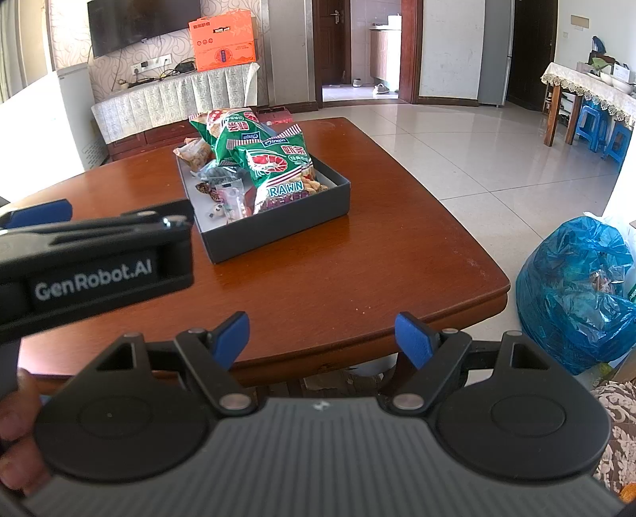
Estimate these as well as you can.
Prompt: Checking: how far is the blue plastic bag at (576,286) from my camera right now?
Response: 0.481 m

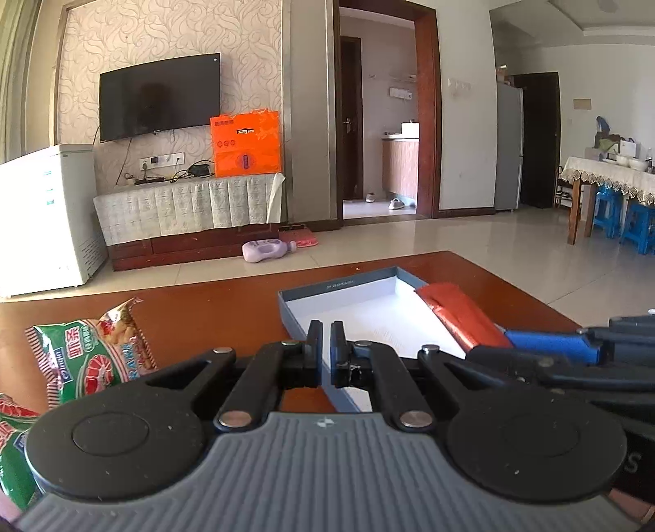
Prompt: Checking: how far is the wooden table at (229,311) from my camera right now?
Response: 0.385 m

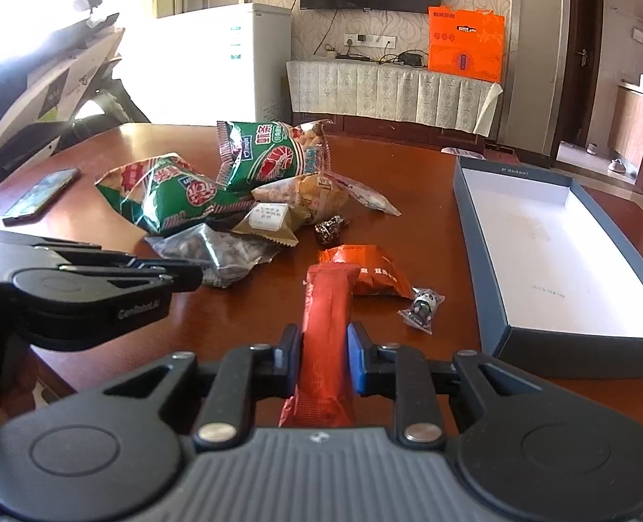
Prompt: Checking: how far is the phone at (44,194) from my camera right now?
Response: 0.397 m

